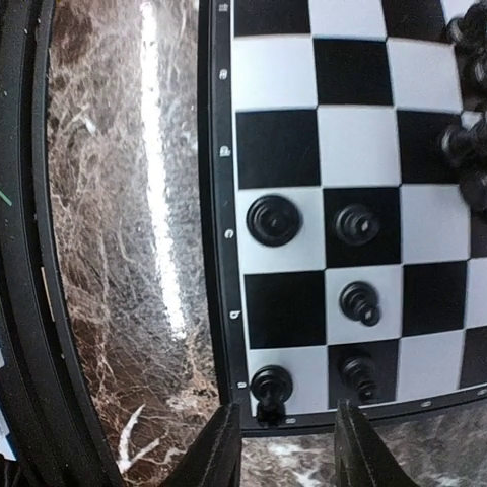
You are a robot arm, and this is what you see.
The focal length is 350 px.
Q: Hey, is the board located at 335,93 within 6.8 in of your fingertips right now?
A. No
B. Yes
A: B
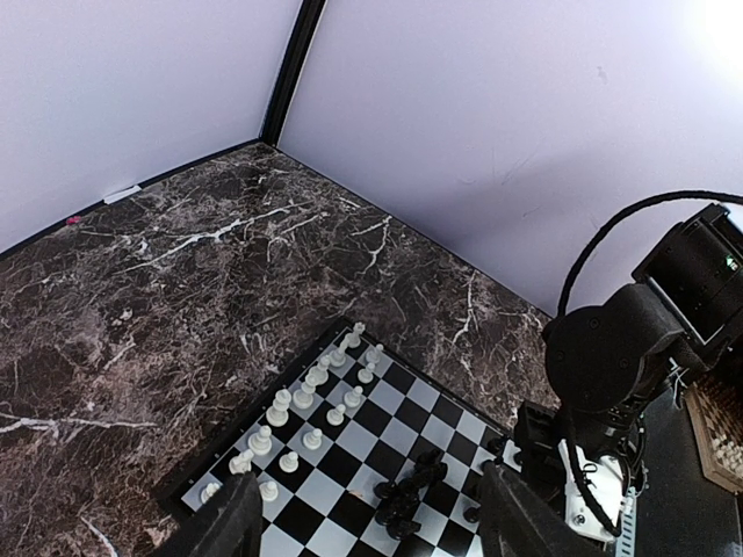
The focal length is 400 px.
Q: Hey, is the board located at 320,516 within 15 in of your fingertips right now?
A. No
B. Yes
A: B
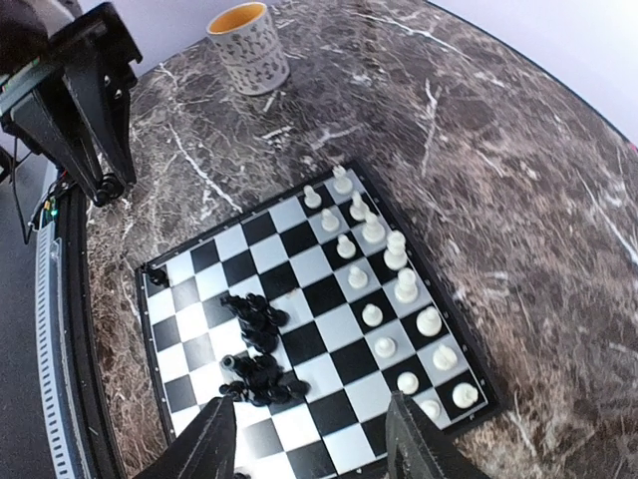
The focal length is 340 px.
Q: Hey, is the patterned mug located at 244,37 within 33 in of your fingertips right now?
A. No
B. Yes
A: B
